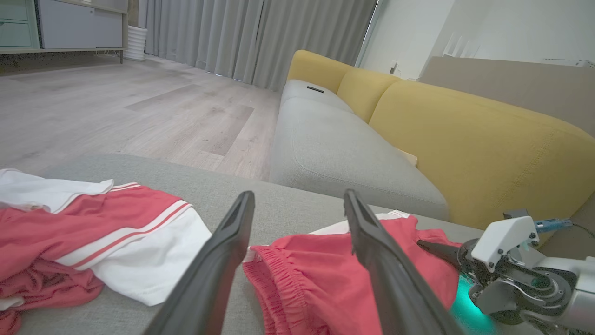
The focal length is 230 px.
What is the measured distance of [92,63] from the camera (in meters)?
2.058

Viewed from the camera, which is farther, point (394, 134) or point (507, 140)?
point (394, 134)

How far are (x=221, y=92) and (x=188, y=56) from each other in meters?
1.405

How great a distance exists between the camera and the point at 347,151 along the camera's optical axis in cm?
75.9

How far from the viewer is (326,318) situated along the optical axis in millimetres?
163

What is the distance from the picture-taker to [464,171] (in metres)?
0.762

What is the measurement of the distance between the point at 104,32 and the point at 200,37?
144.9 cm

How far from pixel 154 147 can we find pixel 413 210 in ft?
3.844

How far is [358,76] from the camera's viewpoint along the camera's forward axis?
83.35 inches

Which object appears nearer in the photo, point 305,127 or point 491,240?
point 491,240

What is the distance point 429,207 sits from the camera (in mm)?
696

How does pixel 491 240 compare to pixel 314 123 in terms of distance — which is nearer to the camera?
pixel 491 240

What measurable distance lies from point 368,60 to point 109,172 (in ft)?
10.484

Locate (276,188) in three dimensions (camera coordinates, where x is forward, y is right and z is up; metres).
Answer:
(0.428, -0.039, -0.021)

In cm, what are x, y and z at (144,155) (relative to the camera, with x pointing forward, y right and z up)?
(103.2, -70.3, 10.3)

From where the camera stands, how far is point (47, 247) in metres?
0.156

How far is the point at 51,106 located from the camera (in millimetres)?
1157
